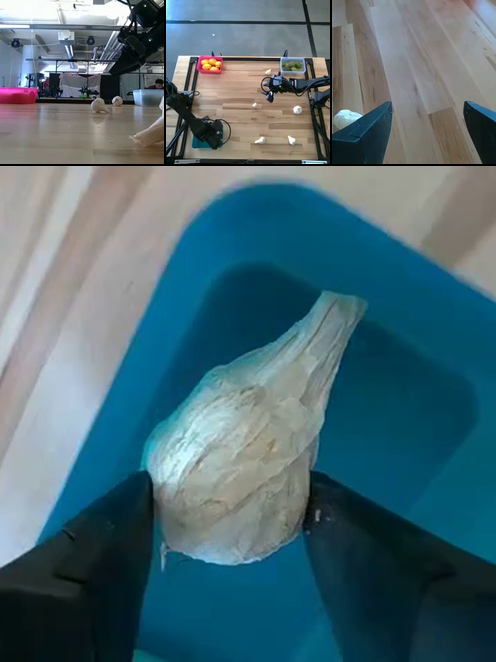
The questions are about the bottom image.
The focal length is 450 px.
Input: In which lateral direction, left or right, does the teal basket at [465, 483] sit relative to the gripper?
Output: right
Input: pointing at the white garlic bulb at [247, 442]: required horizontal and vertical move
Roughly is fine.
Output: right by 0.00 m; up by 0.02 m
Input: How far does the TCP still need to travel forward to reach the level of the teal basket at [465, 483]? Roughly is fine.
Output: 0.05 m
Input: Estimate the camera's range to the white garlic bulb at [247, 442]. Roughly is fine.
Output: 0.10 m
